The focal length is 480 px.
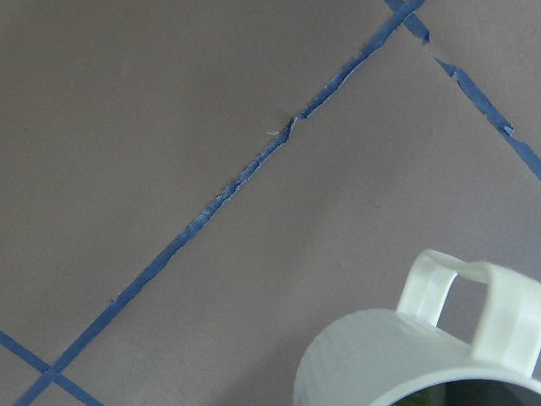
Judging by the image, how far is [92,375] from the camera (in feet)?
1.304

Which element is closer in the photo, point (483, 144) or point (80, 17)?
point (80, 17)

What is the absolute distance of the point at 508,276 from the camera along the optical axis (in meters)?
0.179

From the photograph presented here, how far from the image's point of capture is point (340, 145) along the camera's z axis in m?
0.365

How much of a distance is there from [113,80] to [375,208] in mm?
216

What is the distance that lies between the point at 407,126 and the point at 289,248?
13.0 centimetres

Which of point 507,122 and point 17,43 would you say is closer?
point 17,43

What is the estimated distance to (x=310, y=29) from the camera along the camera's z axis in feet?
1.130

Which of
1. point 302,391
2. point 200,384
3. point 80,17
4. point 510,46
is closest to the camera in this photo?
point 302,391

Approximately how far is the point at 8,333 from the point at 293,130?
277 millimetres

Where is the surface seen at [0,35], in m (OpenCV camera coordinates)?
(-0.185, -0.114, 0.334)

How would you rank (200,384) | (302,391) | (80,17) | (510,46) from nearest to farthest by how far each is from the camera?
1. (302,391)
2. (80,17)
3. (510,46)
4. (200,384)

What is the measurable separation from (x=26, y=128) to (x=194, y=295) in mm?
175

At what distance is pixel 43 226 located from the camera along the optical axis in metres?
0.366

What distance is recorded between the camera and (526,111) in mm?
367

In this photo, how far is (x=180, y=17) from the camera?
0.338m

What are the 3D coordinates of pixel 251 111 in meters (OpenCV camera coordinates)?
(-0.014, -0.067, 0.355)

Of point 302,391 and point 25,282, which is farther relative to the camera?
point 25,282

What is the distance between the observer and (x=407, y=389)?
5.65 inches

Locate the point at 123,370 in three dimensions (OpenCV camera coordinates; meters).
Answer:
(-0.122, 0.139, 0.398)

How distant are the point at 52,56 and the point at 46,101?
0.102 feet

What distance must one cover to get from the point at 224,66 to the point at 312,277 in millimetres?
176

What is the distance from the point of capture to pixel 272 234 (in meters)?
0.379
